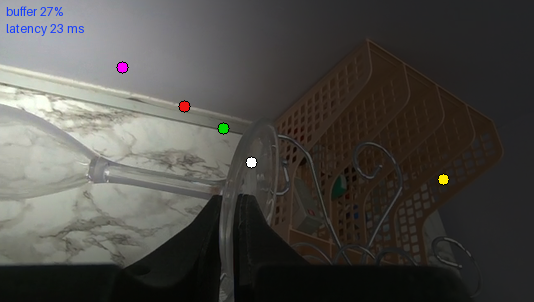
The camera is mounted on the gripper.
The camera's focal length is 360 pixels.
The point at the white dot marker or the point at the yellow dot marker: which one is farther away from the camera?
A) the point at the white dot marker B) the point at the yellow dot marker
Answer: B)
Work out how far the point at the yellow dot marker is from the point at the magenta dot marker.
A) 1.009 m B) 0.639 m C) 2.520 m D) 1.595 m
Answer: B)
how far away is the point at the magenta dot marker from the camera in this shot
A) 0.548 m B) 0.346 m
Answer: A)
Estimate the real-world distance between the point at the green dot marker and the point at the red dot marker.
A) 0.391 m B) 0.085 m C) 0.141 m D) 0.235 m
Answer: B)
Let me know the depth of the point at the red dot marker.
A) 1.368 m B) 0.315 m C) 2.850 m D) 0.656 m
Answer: D)
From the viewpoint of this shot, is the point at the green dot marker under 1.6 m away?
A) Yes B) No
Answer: A)
